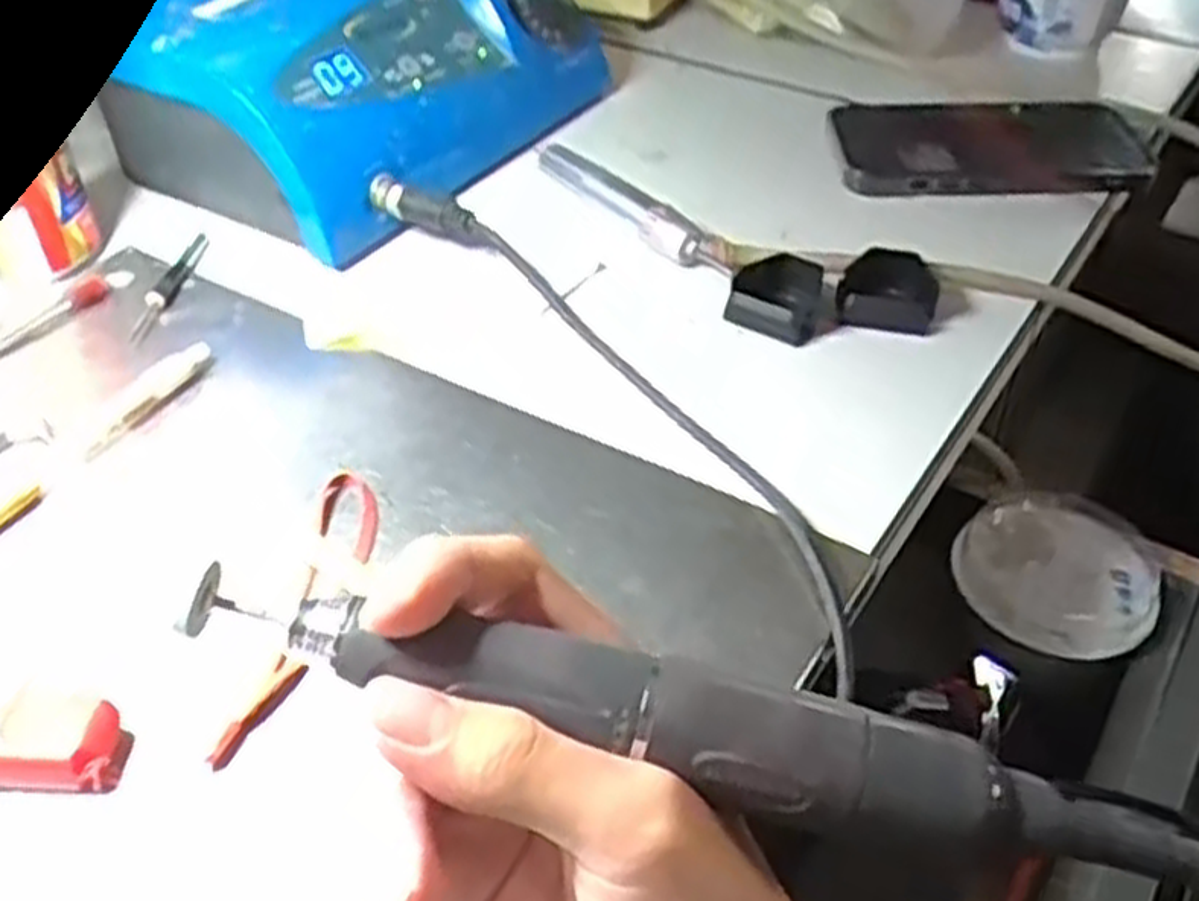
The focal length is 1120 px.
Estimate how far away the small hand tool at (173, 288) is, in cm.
49.2
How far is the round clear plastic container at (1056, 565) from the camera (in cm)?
51.2
